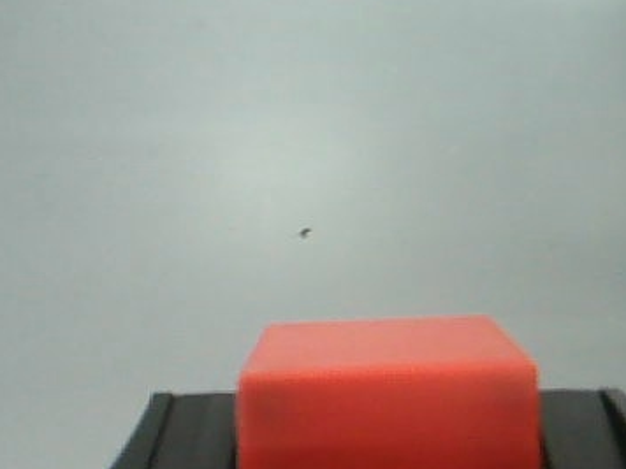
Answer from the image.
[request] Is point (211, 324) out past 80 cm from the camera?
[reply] yes
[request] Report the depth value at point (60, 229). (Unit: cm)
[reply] 154.9
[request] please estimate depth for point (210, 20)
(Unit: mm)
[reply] 1853
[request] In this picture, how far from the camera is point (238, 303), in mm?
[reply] 1393
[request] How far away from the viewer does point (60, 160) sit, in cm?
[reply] 165.5
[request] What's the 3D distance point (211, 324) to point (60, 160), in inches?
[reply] 19.6
